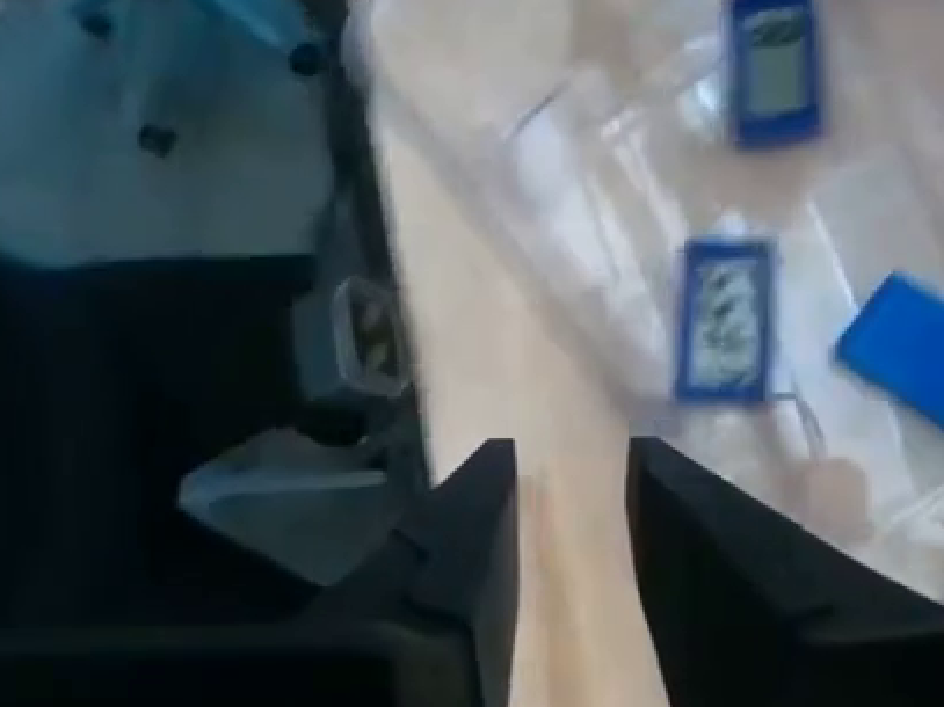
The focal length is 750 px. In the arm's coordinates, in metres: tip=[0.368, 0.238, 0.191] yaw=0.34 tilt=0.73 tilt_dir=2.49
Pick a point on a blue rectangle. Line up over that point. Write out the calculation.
Blue rectangle: pixel (722, 316)
Going straight down, the gripper lands at: (769, 496)
Offset right in the image ≈ -0.009 m
Offset up in the image ≈ 0.065 m
Image right, in the arm's axes = (cos(yaw), sin(yaw)) = (cos(0.34), sin(0.34)) = (0.943, 0.333)
Image up, in the arm's axes = (-sin(yaw), cos(yaw)) = (-0.333, 0.943)
Move = offset right × image right + offset up × image up = -0.009 × (0.943, 0.333) + 0.065 × (-0.333, 0.943) = (-0.030, 0.058) m
Goal = tip + move = (0.368, 0.238) + (-0.030, 0.058) = (0.338, 0.296) m
Length of the move = √((-0.030)² + 0.058²) = 0.065 m
Already lined up (within 0.02 m)? 0.065 ≥ 0.02, so no
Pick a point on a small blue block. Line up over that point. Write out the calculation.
Small blue block: pixel (919, 348)
Going straight down, the gripper lands at: (769, 496)
Offset right in the image ≈ 0.054 m
Offset up in the image ≈ 0.047 m
Image right, in the arm's axes = (cos(yaw), sin(yaw)) = (cos(0.34), sin(0.34)) = (0.943, 0.333)
Image up, in the arm's axes = (-sin(yaw), cos(yaw)) = (-0.333, 0.943)
Move = offset right × image right + offset up × image up = 0.054 × (0.943, 0.333) + 0.047 × (-0.333, 0.943) = (0.035, 0.062) m
Goal = tip + move = (0.368, 0.238) + (0.035, 0.062) = (0.403, 0.300) m
Length of the move = √(0.035² + 0.062²) = 0.071 m
Already lined up (within 0.02 m)? 0.071 ≥ 0.02, so no
